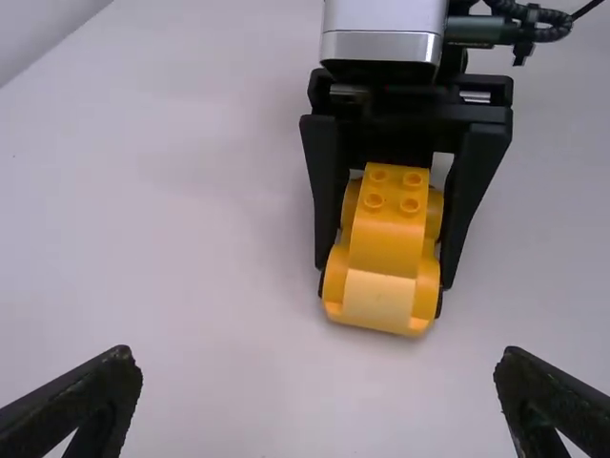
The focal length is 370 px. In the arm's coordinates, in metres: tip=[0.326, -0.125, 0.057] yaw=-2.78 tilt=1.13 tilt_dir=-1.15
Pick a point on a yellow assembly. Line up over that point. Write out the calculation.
Yellow assembly: at (382, 277)
Going straight down, the gripper lands at: (342, 435)
Gap right in the image ≈ 0.025 m
Gap up in the image ≈ 0.059 m
Image right, in the arm's axes = (cos(yaw), sin(yaw)) = (cos(-2.78), sin(-2.78)) = (-0.935, -0.354)
Image up, in the arm's axes = (-sin(yaw), cos(yaw)) = (0.354, -0.935)
Move = gap right · image right + gap up · image up = 0.025 · (-0.935, -0.354) + 0.059 · (0.354, -0.935) = (-0.002, -0.064) m
New position = tip + move = (0.326, -0.125) + (-0.002, -0.064) = (0.324, -0.189) m
Distance to move = √((-0.002)² + (-0.064)²) = 0.064 m
Lined up before moving (within 0.02 m)? 0.064 ≥ 0.02, so no
